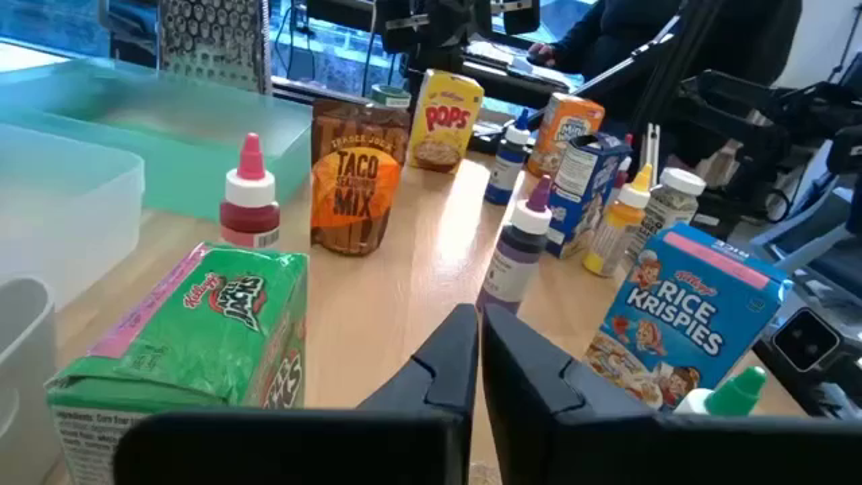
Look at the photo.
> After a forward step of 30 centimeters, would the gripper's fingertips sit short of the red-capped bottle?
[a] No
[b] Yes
[a] No
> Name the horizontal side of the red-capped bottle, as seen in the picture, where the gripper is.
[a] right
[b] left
[a] right
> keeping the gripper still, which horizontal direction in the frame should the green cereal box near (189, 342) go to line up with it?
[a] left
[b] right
[b] right
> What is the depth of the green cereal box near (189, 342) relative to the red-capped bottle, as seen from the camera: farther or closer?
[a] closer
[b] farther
[a] closer
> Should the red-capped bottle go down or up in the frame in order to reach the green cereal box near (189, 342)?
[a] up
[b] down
[b] down
